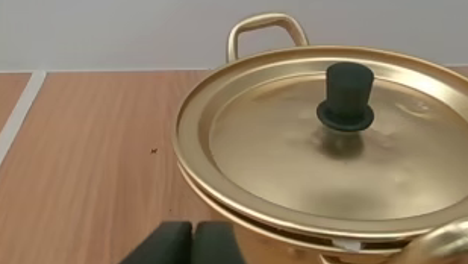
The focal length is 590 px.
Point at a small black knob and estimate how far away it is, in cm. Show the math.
Location: (346, 113)
Edge pixels: (345, 62), (345, 131)
Size in pixels = 131 − 62 = 69 px
Actual size ≈ 3.2 cm
Depth = focal length × actual size / size in pixels = 590 × 3.2 / 69 = 27.4 cm
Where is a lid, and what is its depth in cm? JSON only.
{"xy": [365, 144], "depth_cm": 27.0}
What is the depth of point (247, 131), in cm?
28.9
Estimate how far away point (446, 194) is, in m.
0.245
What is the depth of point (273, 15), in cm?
36.5
